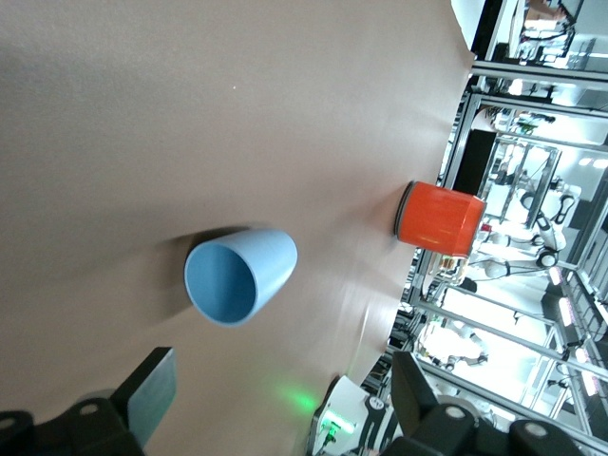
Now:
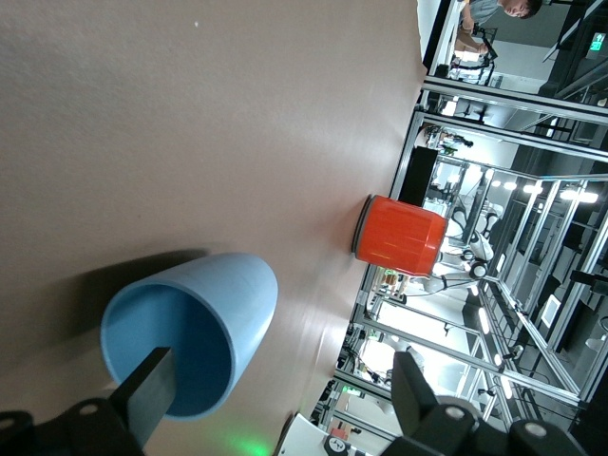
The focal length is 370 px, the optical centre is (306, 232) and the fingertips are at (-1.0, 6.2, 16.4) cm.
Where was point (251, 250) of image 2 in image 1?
[284, 228]
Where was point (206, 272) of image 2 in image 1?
[246, 239]
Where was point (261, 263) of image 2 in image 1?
[285, 236]
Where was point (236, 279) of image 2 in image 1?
[264, 245]
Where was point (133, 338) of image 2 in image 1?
[204, 278]
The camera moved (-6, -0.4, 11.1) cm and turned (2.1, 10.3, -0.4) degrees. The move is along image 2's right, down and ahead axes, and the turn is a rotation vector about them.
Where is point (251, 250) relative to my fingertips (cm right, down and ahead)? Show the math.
Same point in image 1: (284, 228)
Lens distortion: small
Corrected for the turn = (284, 228) rotated by (-2.1, -10.3, 0.4) degrees = (216, 241)
Parallax in x = 216 - 251 = -35 px
Pixels from centre = 216 - 306 = -90 px
Depth = (focal length * move right - pixels from centre * move ahead) / parallax = (370 * (-6) - (-90) * 11.1) / (-35) = (-2220 - (-999)) / (-35) = -1221 / (-35) = 34.9 cm
Right of the camera = (x - centre x) * depth / focal length = (251 - 306) * 34.9 / 370 = -5.2 cm
Down from the camera = (y - centre y) * depth / focal length = (250 - 232) * 34.9 / 370 = 1.7 cm
From the fingertips = (right, down, depth) - fingertips = (-5.2, 1.7, 34.9) - (-1.0, 6.2, 16.4) = (-4.2, -4.5, 18.5) cm
Would the fingertips close on that exact spot? no
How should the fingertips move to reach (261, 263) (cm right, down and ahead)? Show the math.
Same point in image 1: (285, 236)
Lens distortion: small
Corrected for the turn = (285, 236) rotated by (-2.1, -10.3, 0.4) degrees = (217, 250)
Parallax in x = 217 - 261 = -44 px
Pixels from centre = 217 - 306 = -89 px
Depth = (focal length * move right - pixels from centre * move ahead) / parallax = (370 * (-6) - (-89) * 11.1) / (-44) = (-2220 - (-987.9)) / (-44) = -1232.1 / (-44) = 28.0 cm
Right of the camera = (x - centre x) * depth / focal length = (261 - 306) * 28.0 / 370 = -3.4 cm
Down from the camera = (y - centre y) * depth / focal length = (263 - 232) * 28.0 / 370 = 2.3 cm
From the fingertips = (right, down, depth) - fingertips = (-3.4, 2.3, 28.0) - (-1.0, 6.2, 16.4) = (-2.4, -3.9, 11.6) cm
Would the fingertips close on that exact spot? no
